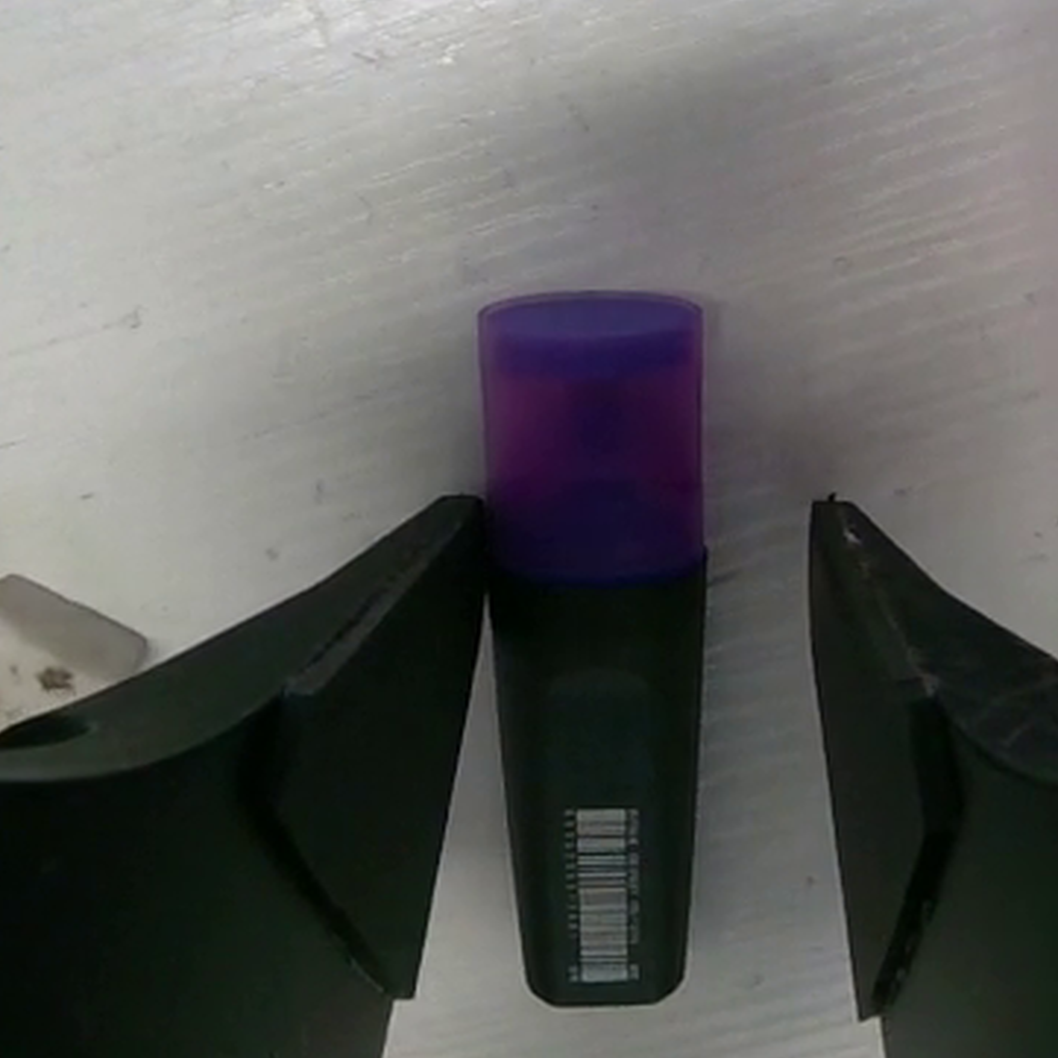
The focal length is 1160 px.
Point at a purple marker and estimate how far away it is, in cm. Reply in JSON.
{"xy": [593, 370], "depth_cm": 12.8}
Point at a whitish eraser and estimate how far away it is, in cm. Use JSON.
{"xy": [24, 649], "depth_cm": 14.2}
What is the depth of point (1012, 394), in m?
0.15
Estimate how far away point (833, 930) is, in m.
0.18
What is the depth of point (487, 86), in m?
0.13
